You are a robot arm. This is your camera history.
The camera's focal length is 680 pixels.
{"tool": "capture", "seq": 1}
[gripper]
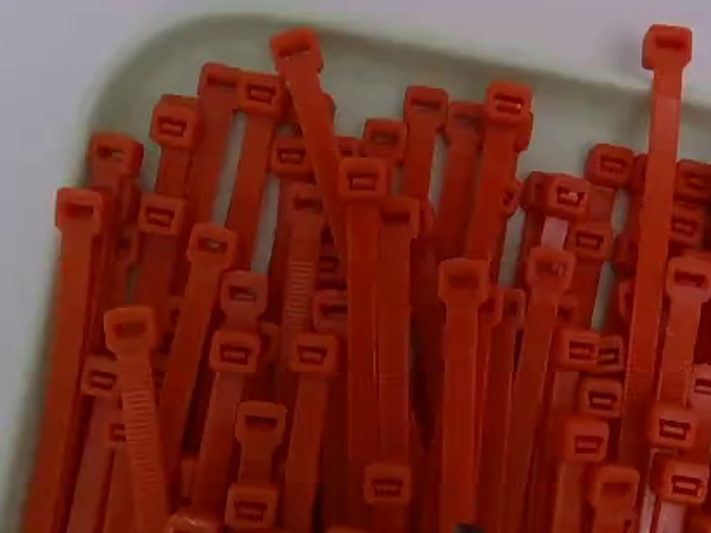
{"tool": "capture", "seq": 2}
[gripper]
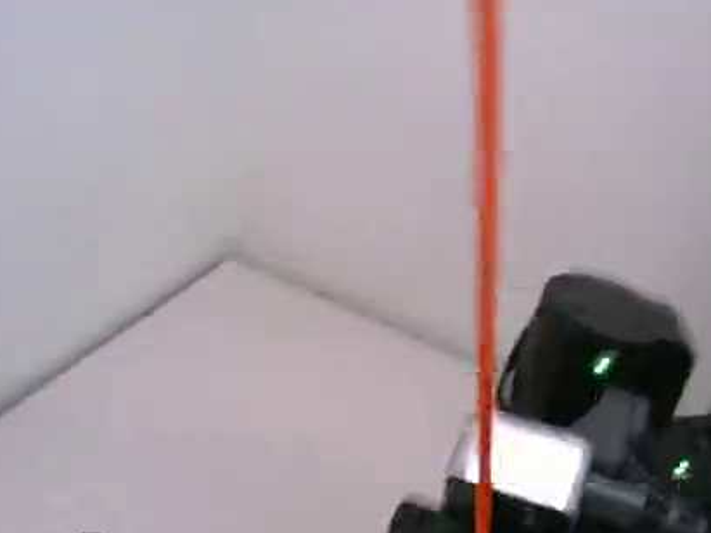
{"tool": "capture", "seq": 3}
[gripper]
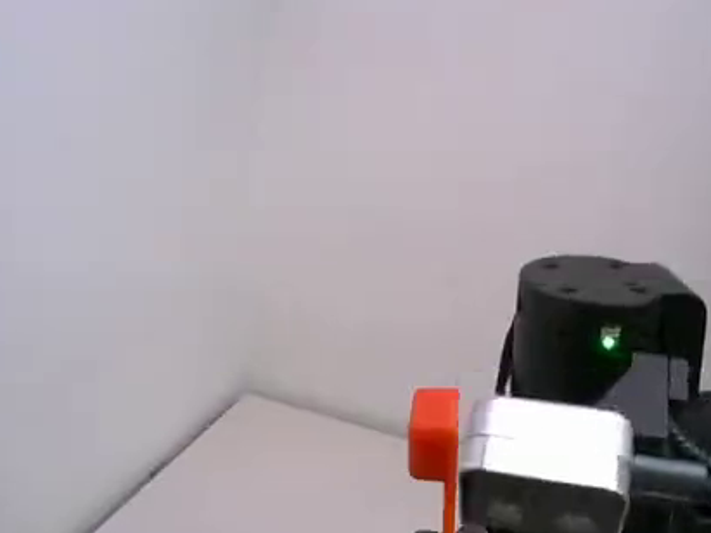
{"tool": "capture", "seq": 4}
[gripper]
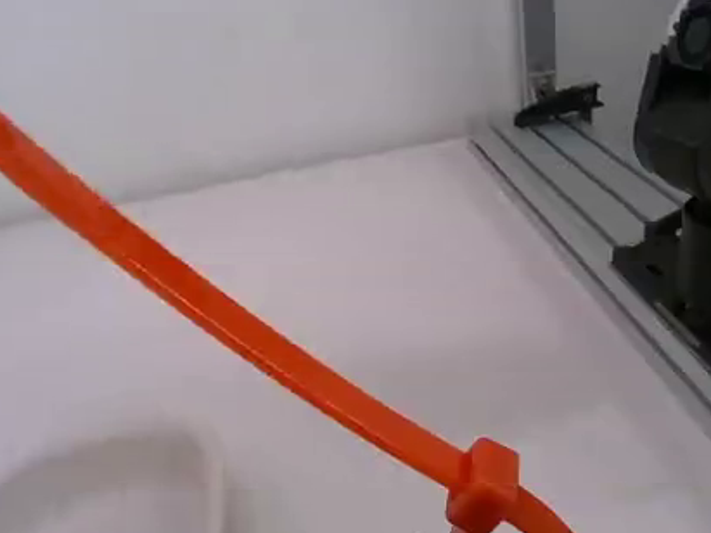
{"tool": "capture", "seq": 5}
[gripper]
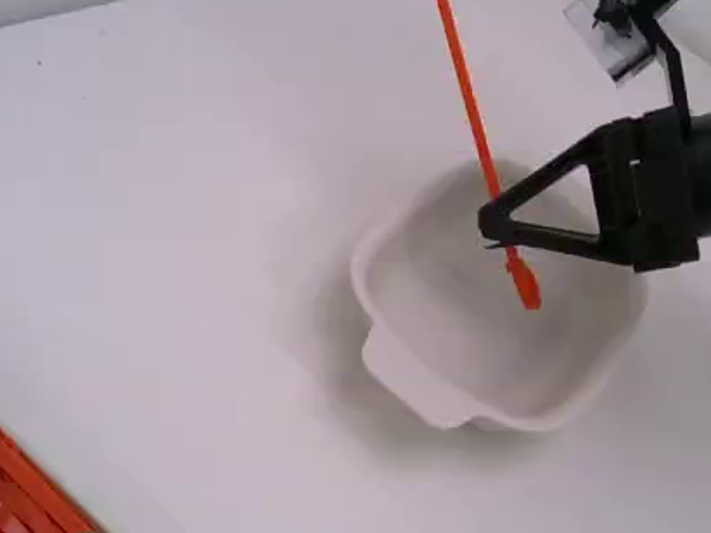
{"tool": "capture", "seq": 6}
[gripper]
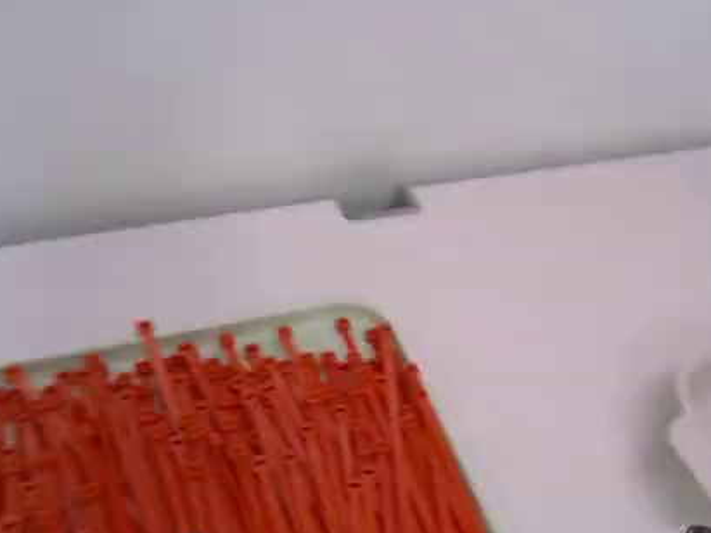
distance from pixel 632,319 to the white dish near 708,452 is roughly 14.8 cm
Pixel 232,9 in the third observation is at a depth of 86.3 cm.
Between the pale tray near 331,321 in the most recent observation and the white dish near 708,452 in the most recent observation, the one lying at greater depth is the pale tray.
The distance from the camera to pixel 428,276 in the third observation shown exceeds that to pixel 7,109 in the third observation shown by 37.5 cm.
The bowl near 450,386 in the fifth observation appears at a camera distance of 30.5 cm.
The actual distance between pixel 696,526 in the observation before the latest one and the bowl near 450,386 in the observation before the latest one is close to 17.6 cm.
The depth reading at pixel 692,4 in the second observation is 74.0 cm.
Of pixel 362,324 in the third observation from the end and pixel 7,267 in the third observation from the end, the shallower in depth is pixel 362,324 in the third observation from the end.
